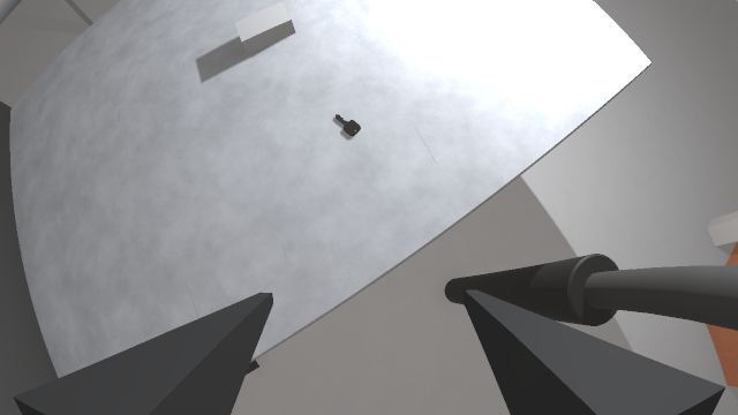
Along the camera's viewing axis, the key is 425 mm out.
Along the camera's viewing axis, the spot at pixel (260,87) is 449 mm out.
Along the camera's viewing axis, the spot at pixel (539,82) is 435 mm out.
Along the camera's viewing axis, the spot at pixel (362,155) is 418 mm out.
Centering the claw on the key means moving it 22 mm left and 87 mm up.
Pointing the fingers straight at the spot at pixel (362,155) calls for a shift of 5 mm left and 51 mm up.
To line the gripper up with the spot at pixel (539,82), it should move 249 mm right and 163 mm up.
